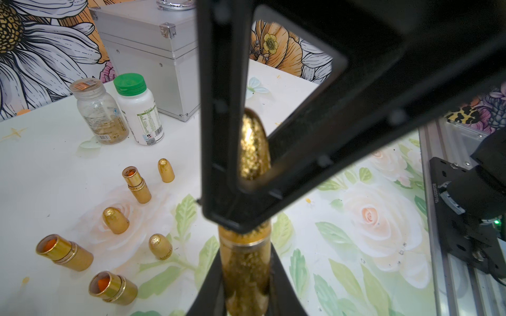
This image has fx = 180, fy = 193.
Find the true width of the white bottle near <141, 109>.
Approximately 4.9 centimetres.

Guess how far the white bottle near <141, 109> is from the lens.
Somewhere near 27.9 centimetres.

